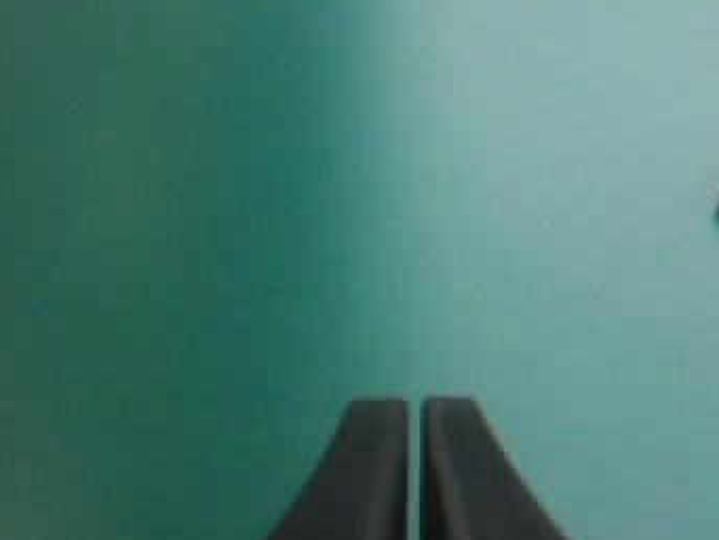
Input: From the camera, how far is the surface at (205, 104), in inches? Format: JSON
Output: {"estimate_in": 19.2}
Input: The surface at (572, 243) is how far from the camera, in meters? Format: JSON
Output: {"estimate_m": 0.409}
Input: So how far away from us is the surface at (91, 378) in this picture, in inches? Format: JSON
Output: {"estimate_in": 14.3}
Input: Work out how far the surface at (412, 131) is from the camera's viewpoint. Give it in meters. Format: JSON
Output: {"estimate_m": 0.470}
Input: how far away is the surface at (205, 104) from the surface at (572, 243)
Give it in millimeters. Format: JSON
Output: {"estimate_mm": 188}
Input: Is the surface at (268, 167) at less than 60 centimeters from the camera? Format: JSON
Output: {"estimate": true}
